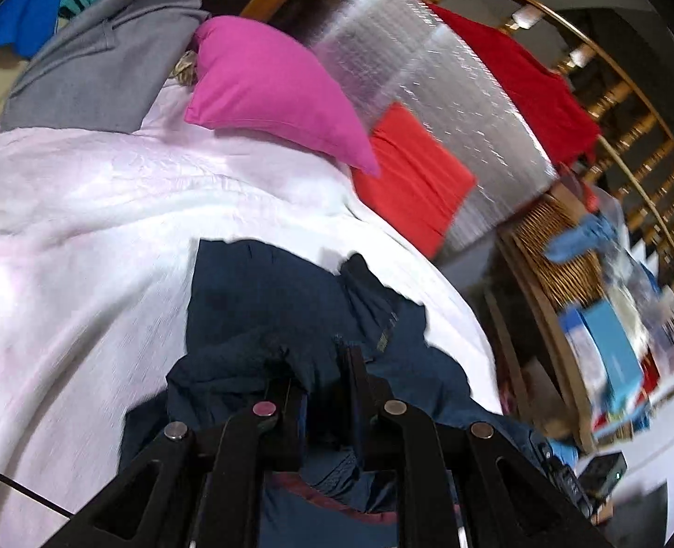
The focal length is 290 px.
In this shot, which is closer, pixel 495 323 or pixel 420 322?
pixel 420 322

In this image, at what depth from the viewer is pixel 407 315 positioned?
432 millimetres

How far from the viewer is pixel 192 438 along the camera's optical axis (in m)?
0.060

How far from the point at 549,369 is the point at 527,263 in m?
0.442

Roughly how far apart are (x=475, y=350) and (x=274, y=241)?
65.9 centimetres

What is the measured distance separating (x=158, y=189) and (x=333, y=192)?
33.5 cm

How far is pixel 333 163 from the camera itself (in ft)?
1.889

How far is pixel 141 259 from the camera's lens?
0.233 metres

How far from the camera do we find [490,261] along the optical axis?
1.237m

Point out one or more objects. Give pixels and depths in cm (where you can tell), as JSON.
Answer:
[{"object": "white quilted bed cover", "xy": [69, 240]}, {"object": "magenta pillow", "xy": [269, 86], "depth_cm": 35.1}, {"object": "crumpled dark navy fabric garment", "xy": [278, 314]}]

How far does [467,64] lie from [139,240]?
1026mm

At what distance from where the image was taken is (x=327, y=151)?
52.0 centimetres

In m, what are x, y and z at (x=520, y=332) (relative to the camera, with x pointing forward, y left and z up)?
(1.046, -0.804, -0.248)

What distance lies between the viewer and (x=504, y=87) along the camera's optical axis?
0.718m

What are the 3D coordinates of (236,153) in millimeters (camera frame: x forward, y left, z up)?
(445, 173, 211)

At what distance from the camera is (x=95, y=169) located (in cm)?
24.5

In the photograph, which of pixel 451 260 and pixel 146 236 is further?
pixel 451 260

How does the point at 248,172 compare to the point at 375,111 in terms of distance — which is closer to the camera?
the point at 248,172
